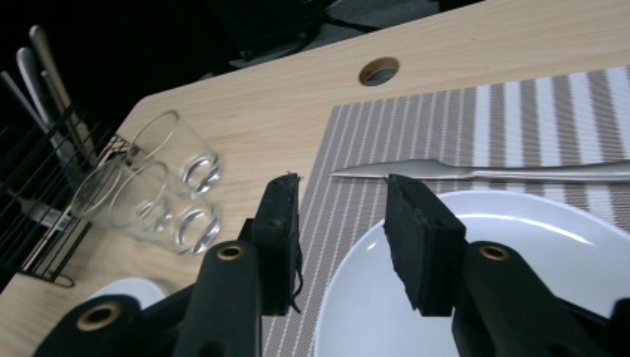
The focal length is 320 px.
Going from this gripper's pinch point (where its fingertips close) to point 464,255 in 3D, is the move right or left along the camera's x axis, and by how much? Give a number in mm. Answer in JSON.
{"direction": "right", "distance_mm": 23}

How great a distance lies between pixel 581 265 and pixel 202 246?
31.2cm

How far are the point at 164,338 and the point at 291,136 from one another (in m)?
0.33

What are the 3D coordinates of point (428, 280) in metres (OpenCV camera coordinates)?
(0.026, 0.023, 0.072)

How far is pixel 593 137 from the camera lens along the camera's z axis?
0.23m

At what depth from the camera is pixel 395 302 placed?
0.22 metres

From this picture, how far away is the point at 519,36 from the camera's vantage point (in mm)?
310

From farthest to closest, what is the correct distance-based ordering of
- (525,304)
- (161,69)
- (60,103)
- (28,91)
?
(161,69), (28,91), (60,103), (525,304)

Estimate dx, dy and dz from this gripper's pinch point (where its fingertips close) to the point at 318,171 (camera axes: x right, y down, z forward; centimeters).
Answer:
(-0.4, -1.6, 21.9)

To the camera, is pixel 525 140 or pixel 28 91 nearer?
pixel 525 140

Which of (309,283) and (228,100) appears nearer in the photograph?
(309,283)

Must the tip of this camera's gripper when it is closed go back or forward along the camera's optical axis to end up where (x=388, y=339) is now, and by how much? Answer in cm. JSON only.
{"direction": "forward", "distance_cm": 9.8}

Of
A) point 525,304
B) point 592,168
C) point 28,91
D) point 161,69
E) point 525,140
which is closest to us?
point 525,304

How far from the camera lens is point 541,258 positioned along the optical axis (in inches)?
7.65

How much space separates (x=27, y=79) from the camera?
436 millimetres

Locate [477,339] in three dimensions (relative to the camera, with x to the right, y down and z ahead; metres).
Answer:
(0.032, 0.031, 0.062)

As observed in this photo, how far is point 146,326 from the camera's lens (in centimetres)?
6.1

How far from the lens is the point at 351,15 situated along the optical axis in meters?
1.77

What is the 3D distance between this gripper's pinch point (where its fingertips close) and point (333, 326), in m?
0.14

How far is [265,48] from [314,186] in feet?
5.86

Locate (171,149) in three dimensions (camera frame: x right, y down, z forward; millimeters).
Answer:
(-154, -32, 348)

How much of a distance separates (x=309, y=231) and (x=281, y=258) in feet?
0.72

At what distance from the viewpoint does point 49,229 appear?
43.9 cm

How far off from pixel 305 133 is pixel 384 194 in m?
0.14

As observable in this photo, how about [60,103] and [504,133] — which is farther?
[60,103]

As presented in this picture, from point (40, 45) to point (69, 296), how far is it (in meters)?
0.30

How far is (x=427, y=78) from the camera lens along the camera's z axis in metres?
0.34
